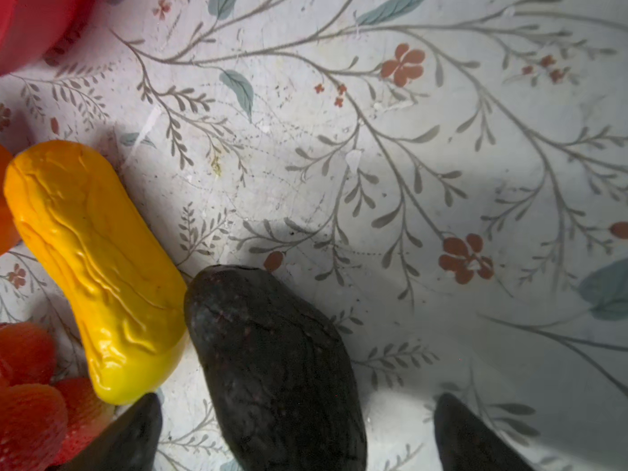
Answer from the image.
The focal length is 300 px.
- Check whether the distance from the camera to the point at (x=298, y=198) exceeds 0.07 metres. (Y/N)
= Y
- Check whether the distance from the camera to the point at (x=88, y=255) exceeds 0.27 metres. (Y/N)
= N
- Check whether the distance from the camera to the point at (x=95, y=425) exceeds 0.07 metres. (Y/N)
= Y
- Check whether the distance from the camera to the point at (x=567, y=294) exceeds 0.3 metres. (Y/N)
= N
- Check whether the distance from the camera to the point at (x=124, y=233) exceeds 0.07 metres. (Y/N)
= Y
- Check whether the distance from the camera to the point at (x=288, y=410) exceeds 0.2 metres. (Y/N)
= N
